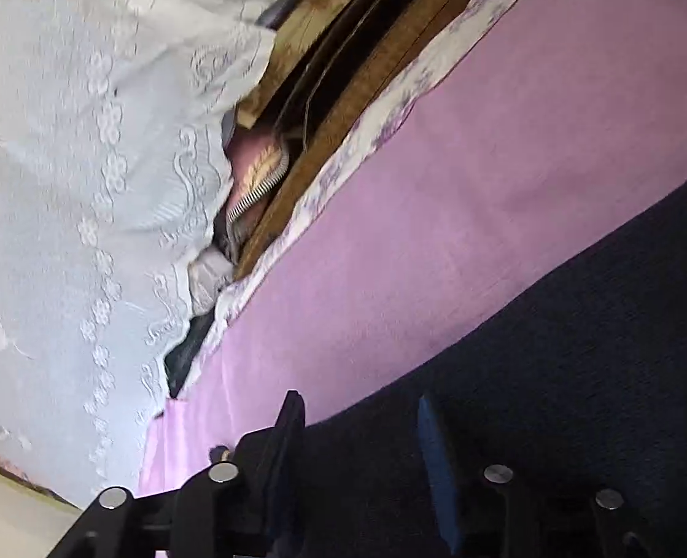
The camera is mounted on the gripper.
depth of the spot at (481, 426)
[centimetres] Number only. 10.0
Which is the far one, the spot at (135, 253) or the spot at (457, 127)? spot at (135, 253)
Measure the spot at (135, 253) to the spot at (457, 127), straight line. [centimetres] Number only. 46.6
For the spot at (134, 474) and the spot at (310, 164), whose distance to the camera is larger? spot at (134, 474)
